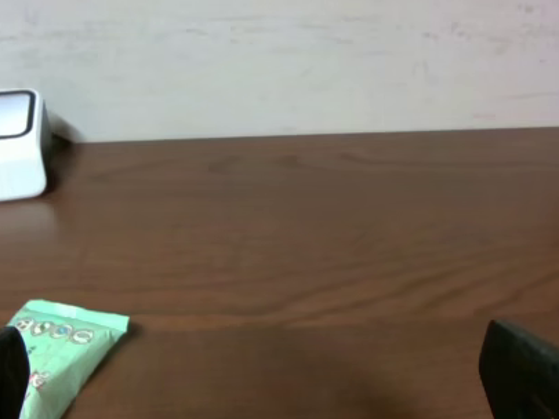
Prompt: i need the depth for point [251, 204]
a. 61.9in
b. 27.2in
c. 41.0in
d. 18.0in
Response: d.

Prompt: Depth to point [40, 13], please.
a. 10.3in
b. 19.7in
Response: b.

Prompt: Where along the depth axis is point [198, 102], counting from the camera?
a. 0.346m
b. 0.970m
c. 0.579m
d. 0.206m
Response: c.

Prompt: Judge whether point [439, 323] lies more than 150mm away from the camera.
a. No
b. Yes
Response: b.

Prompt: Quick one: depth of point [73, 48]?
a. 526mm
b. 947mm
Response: a.

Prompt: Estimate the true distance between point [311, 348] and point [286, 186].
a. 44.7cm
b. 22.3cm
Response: b.

